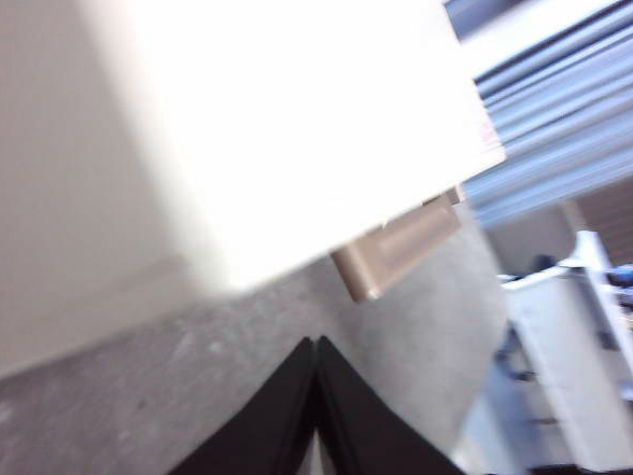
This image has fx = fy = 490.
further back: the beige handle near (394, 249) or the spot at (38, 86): the beige handle near (394, 249)
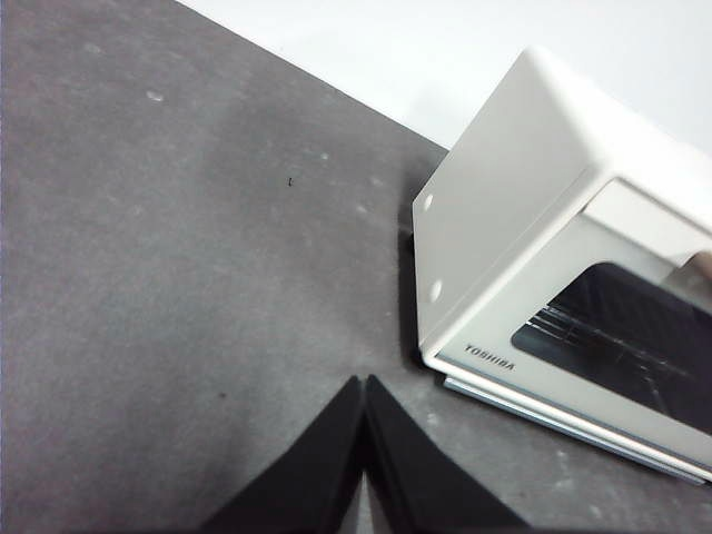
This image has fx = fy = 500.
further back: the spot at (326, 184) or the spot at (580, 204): the spot at (326, 184)
